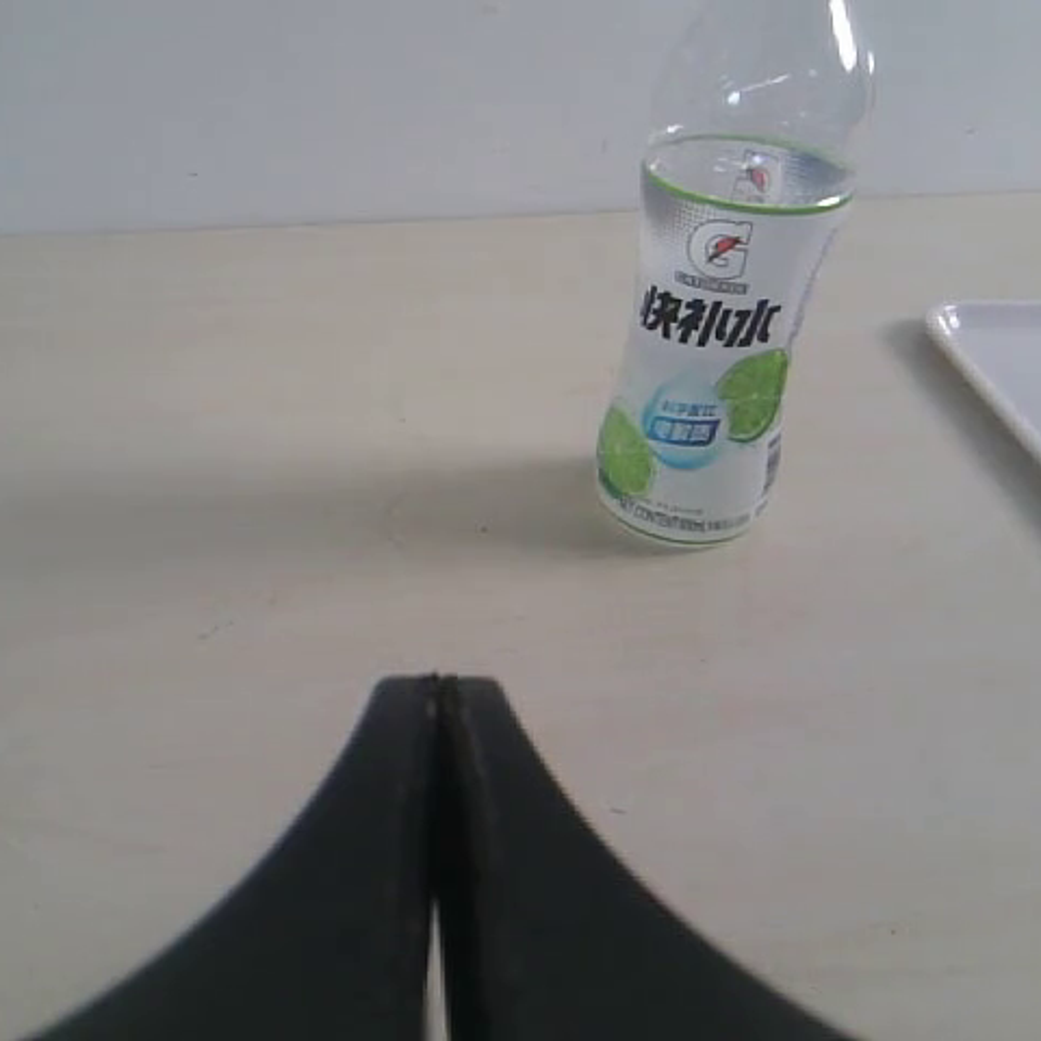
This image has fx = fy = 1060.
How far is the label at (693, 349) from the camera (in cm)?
36.4
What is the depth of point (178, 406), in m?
0.48
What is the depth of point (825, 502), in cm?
43.9
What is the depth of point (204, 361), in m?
0.52
